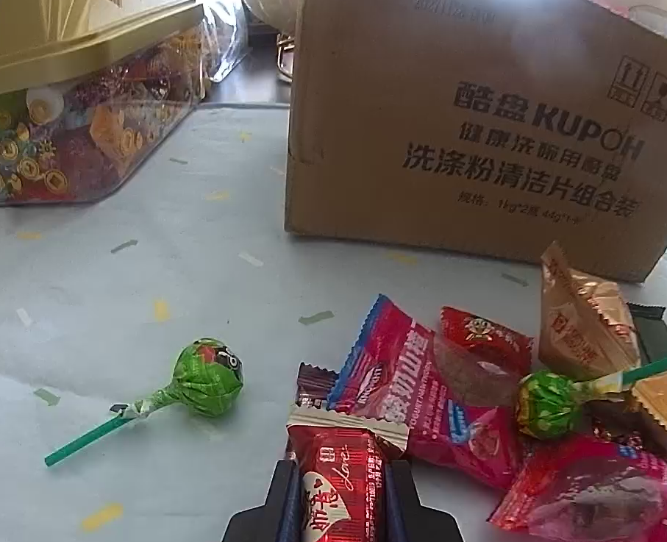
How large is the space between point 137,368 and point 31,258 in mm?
110

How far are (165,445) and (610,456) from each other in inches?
5.90

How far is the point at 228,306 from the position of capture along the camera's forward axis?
19.2 centimetres

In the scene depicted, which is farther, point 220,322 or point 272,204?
point 272,204

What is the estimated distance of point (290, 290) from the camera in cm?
20.4

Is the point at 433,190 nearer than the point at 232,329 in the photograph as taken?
No

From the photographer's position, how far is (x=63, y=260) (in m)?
0.207

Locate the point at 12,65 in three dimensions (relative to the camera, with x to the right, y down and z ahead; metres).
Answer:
(-0.174, -0.125, 0.186)

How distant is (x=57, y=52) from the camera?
188 millimetres

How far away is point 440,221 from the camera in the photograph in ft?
0.735

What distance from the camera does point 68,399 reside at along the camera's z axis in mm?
146

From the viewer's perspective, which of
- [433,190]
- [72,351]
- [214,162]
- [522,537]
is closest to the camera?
[522,537]

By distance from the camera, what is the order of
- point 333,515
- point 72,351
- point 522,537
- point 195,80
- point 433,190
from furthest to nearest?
1. point 195,80
2. point 433,190
3. point 72,351
4. point 522,537
5. point 333,515

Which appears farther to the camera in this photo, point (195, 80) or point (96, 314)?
point (195, 80)

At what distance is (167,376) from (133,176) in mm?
172

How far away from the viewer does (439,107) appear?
184 millimetres

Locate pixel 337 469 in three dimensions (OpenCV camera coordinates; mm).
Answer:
(1, 48, 103)

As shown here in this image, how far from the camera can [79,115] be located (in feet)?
0.733

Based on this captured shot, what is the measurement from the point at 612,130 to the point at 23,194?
33.5 cm

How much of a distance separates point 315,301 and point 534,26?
0.507 ft

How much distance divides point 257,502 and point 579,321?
0.126 m

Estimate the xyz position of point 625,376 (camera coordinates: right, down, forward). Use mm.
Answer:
(88, 28, 113)

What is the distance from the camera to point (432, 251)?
0.239 metres
